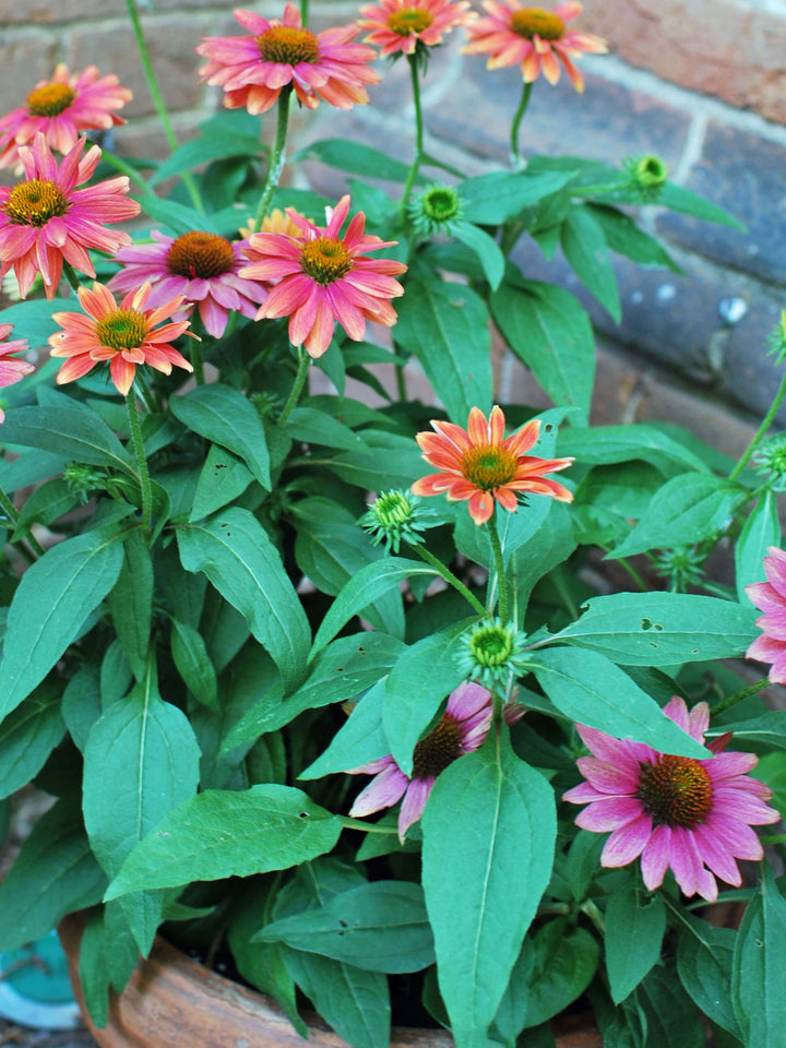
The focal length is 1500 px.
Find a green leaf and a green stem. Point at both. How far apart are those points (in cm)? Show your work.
Green leaf: at (229, 837), depth ≈ 60.7 cm
Green stem: at (418, 133), depth ≈ 77.6 cm
Gap in the image plane ≈ 33.8 cm
Depth gap = 77.6 - 60.7 = 16.9 cm
Distance = sqrt(gap in the image plane^2 + depth gap^2) = sqrt(33.8^2 + 16.9^2) = 37.8 cm
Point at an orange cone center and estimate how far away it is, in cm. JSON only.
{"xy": [676, 790], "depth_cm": 61.6}
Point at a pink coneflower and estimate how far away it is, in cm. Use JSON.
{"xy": [325, 277], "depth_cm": 64.0}
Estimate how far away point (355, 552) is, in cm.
70.0
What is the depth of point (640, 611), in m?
0.615
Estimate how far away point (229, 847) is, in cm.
60.2
